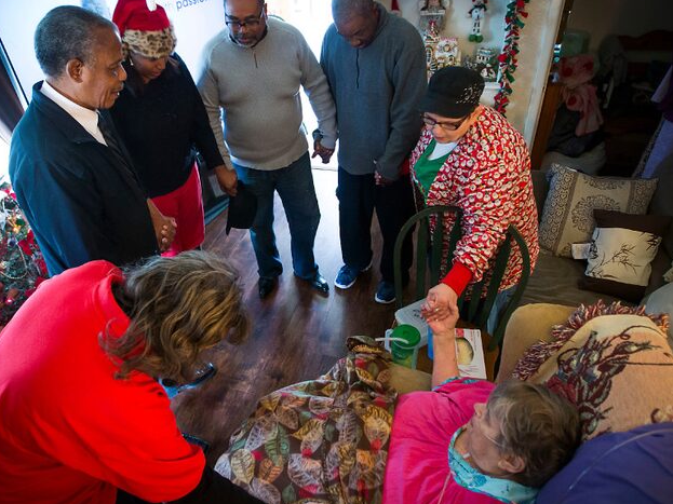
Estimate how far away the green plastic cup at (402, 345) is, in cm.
141.6
